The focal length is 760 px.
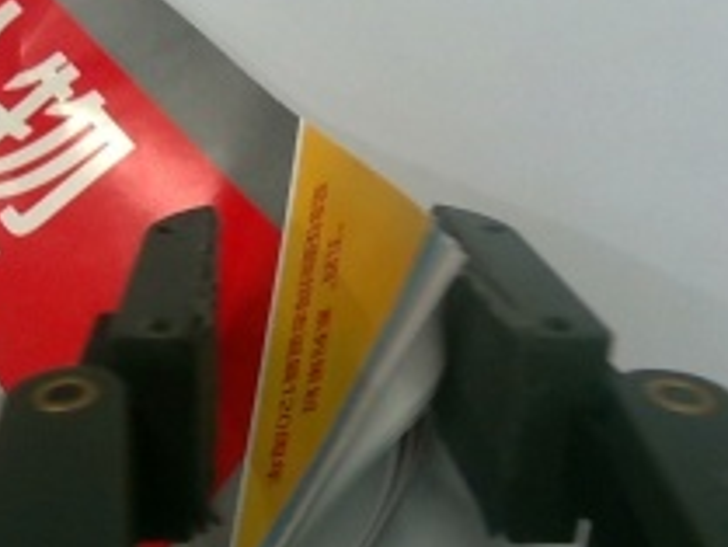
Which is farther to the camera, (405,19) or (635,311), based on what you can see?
(405,19)

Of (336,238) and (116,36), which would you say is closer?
(336,238)

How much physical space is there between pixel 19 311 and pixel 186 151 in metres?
0.040

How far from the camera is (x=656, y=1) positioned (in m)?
0.137

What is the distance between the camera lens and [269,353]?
0.092 metres

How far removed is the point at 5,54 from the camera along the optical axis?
141 millimetres

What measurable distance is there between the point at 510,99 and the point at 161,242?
0.228 ft

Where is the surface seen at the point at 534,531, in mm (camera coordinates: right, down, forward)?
(16, 25, 79)

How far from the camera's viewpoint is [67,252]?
0.410 feet

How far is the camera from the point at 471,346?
0.083 metres

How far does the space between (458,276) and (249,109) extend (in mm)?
63

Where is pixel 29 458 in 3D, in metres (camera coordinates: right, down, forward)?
(-0.027, 0.015, 0.059)

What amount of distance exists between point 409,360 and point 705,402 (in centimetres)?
2.9

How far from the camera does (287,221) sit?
0.331 feet

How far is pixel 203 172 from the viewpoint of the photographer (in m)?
0.128

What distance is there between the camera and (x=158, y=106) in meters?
0.134

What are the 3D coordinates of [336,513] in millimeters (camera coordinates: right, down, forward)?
(-4, 27, 89)

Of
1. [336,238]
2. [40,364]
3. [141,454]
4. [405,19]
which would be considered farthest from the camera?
[405,19]

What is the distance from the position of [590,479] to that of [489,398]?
0.012 metres

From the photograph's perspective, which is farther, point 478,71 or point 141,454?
point 478,71

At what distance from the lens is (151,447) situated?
74 millimetres

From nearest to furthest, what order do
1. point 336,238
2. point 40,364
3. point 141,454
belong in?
point 141,454, point 336,238, point 40,364

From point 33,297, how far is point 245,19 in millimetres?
66
